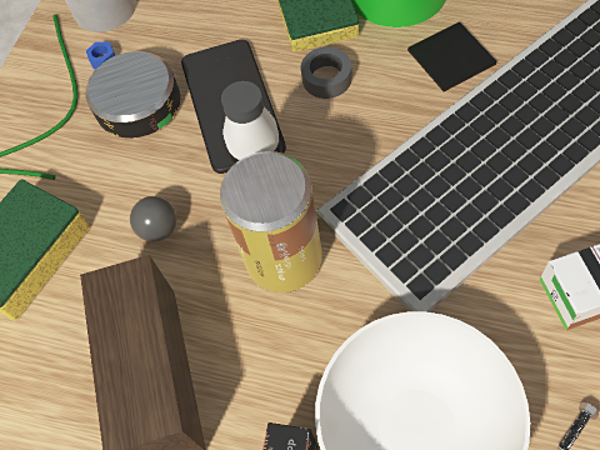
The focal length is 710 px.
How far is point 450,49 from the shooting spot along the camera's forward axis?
2.270 feet

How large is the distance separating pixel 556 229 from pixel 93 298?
1.253 ft

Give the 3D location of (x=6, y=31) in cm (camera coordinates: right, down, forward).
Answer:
(-69.2, -45.7, 167.9)

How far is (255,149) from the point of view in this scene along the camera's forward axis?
547mm

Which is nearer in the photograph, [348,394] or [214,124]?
[348,394]

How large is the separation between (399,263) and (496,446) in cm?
15.9

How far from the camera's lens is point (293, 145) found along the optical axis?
0.662 meters

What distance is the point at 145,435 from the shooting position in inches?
18.74

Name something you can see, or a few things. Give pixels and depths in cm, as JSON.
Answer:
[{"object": "bowl", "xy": [421, 411], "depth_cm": 53.6}, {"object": "tile", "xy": [451, 56], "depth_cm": 68.7}]

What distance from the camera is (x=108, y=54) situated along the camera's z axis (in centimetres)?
71.8

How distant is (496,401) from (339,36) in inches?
15.25

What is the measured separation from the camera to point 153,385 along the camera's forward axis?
491 millimetres

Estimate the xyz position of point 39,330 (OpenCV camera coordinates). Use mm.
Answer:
(-217, 88, 601)

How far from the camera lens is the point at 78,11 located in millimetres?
730

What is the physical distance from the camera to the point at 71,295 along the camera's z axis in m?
0.613

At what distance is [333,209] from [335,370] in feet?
0.492
